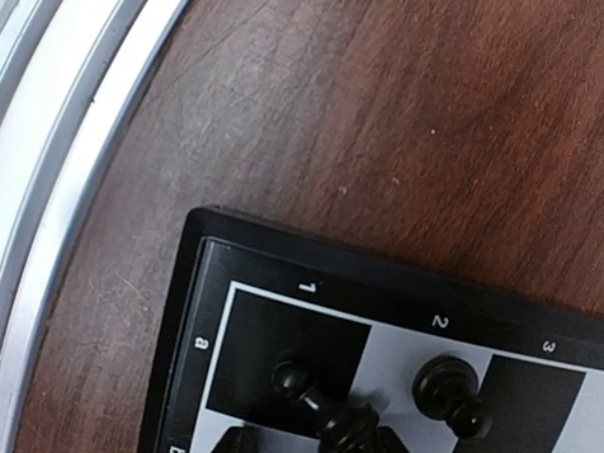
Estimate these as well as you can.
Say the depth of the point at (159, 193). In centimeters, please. About 11.0 cm from the camera.
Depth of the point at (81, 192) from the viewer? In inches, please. Depth: 4.3 in.
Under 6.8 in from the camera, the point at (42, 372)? Yes.
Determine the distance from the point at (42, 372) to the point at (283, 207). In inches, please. 3.6 in or so.
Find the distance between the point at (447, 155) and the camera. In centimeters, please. Somewhere near 10.7 cm.
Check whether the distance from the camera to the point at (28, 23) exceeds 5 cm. Yes.
